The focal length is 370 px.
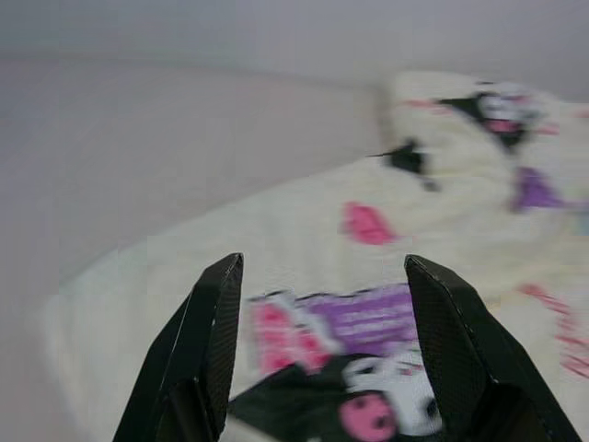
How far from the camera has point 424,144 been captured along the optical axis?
60.2 centimetres

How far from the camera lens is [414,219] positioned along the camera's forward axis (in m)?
0.493

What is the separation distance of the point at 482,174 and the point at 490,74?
475 millimetres

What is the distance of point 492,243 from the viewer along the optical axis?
470 mm

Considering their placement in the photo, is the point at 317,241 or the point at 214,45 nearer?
the point at 317,241

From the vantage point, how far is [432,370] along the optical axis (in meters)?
0.094

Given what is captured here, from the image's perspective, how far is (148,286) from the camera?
34.7 centimetres

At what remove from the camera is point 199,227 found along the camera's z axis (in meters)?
0.417

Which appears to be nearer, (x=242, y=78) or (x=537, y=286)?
(x=537, y=286)

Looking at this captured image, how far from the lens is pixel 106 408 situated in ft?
0.915

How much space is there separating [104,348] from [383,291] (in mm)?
258

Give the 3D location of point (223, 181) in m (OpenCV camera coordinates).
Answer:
(-0.107, -0.058, 0.550)

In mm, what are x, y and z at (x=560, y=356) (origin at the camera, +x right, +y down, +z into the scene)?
(257, 131, 375)

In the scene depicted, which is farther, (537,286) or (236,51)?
(236,51)

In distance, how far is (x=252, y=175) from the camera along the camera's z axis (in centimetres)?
56.7

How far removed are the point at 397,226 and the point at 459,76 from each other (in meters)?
0.559

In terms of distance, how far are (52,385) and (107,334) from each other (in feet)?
0.251

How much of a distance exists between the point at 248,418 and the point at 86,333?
5.80 inches

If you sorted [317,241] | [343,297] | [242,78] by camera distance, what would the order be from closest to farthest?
[343,297]
[317,241]
[242,78]

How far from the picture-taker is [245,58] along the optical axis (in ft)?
2.920

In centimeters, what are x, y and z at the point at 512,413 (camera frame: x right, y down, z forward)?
(3.8, 3.3, 6.7)

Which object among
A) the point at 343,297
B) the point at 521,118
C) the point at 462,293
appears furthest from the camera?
the point at 521,118

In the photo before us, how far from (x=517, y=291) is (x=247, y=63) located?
0.747m
